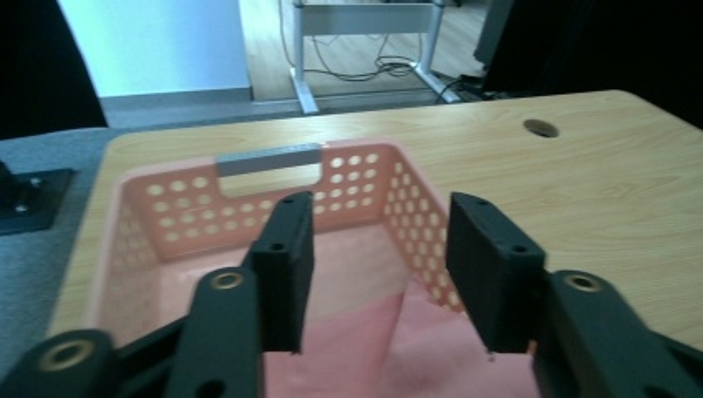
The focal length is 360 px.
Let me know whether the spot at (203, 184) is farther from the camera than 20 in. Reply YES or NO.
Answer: NO
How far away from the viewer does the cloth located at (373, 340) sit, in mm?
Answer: 243 mm
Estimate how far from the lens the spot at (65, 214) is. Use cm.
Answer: 118.4 cm
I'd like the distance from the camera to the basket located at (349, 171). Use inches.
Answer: 11.5 in
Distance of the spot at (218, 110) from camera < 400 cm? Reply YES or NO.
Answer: YES
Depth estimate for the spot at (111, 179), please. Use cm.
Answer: 35.1 cm
